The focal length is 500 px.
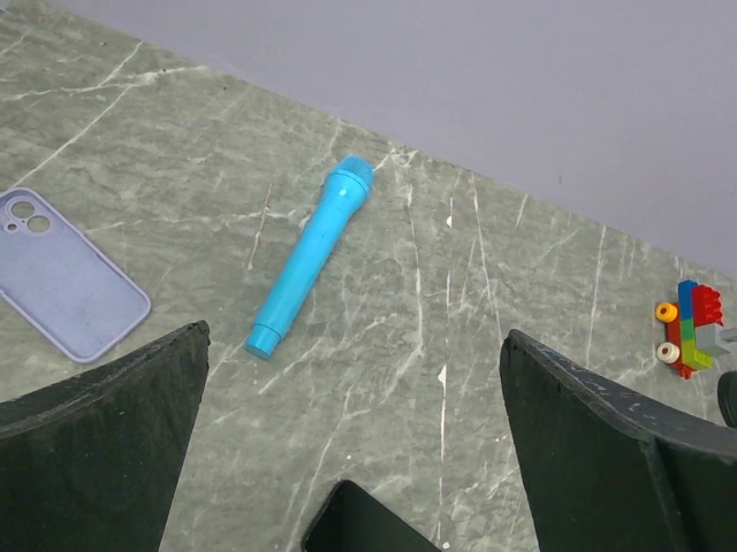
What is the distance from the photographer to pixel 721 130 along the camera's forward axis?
0.566 meters

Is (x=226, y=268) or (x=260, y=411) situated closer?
(x=260, y=411)

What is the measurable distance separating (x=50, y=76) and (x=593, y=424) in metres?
0.556

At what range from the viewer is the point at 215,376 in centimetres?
43.6

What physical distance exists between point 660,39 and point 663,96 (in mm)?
80

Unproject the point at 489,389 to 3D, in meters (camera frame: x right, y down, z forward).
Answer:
(0.136, 0.127, 0.552)

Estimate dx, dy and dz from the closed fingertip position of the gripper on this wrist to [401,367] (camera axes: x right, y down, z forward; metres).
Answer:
(0.038, 0.077, 0.367)

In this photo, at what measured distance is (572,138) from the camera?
0.602 meters

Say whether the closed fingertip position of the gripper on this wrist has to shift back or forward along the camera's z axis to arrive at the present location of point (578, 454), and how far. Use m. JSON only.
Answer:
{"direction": "back", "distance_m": 0.057}

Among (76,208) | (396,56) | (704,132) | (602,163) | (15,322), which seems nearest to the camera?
(15,322)

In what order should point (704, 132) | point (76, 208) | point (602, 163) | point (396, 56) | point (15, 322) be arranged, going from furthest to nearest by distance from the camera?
point (602, 163) > point (704, 132) > point (396, 56) > point (76, 208) > point (15, 322)

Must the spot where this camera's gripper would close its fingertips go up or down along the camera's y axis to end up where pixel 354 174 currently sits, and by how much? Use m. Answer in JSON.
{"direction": "up", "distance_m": 0.125}

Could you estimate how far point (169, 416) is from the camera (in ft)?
0.397

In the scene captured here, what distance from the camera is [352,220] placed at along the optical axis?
55.6 centimetres

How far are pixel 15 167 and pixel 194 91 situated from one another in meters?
0.187

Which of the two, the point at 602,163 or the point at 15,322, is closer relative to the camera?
the point at 15,322

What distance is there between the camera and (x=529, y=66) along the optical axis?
516 mm

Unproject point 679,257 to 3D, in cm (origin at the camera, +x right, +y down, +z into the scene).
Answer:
(51.1, -3.1, 80.4)

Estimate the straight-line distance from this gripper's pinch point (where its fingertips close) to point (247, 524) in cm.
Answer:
32.9

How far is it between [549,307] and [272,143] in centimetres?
39.7

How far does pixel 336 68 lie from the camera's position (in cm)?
54.3

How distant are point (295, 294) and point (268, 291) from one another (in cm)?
3.6

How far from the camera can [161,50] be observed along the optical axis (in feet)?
1.740

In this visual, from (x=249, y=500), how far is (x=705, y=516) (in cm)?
41.1

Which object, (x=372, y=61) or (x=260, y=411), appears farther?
(x=372, y=61)

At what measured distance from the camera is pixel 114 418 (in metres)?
0.095

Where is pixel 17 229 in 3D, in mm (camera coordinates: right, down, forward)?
(-289, -38, 410)
